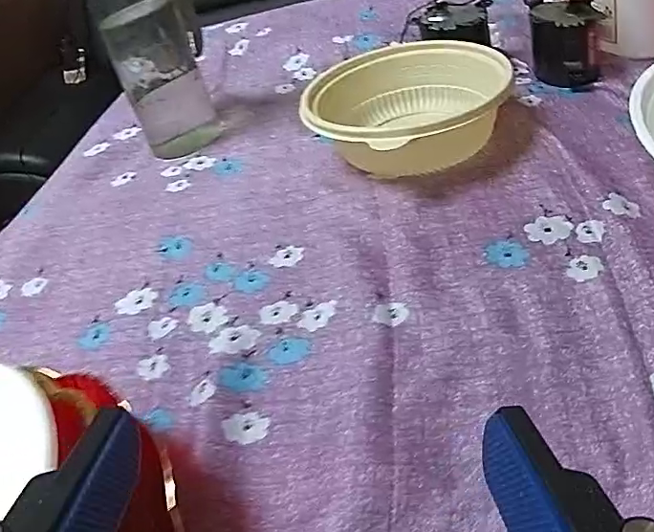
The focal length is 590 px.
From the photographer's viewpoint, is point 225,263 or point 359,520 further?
point 225,263

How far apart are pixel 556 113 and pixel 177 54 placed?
11.57 inches

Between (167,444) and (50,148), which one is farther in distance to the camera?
(50,148)

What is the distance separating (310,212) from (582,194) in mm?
170

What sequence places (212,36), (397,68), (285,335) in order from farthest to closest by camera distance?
(212,36)
(397,68)
(285,335)

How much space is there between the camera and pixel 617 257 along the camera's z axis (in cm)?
28.3

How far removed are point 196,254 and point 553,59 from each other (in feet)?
0.993

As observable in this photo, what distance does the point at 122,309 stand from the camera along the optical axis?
0.350 meters

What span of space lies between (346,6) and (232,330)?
48.9 centimetres

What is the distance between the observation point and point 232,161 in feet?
1.480

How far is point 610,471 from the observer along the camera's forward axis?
0.206 m

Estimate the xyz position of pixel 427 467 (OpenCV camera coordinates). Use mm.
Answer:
(41, 82, 228)

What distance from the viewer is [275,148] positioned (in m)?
0.450

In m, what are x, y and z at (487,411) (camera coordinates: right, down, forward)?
(0.069, 0.063, 0.242)

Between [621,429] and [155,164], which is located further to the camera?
[155,164]

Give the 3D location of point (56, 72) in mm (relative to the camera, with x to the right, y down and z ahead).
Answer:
(-789, -566, 1528)

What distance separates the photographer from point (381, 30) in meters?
0.565

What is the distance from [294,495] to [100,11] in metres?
0.378

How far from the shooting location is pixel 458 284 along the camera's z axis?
0.301 metres

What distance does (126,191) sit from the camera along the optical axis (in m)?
0.453

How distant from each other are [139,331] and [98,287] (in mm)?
62

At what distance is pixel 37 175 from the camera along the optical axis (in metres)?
1.235

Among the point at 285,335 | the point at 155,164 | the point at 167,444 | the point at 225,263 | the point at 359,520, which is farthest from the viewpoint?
the point at 155,164
